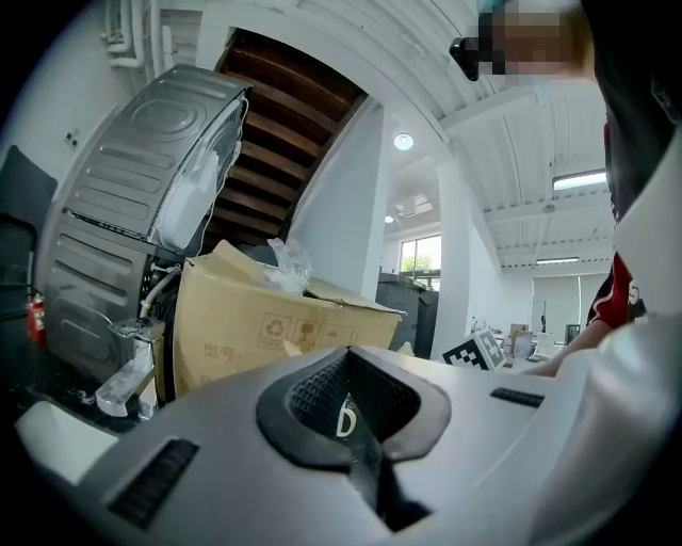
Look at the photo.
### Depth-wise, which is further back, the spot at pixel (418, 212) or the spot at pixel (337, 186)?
the spot at pixel (418, 212)

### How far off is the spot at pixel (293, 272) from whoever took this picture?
0.42 m

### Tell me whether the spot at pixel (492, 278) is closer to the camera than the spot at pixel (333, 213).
no

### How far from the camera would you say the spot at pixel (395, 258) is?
3.79 m

